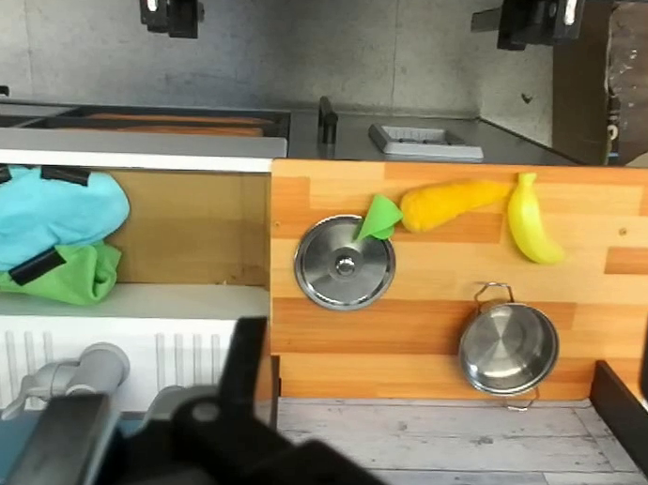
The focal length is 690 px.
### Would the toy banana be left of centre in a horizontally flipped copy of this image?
yes

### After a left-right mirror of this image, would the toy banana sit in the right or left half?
left

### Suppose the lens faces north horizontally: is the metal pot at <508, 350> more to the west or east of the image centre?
east

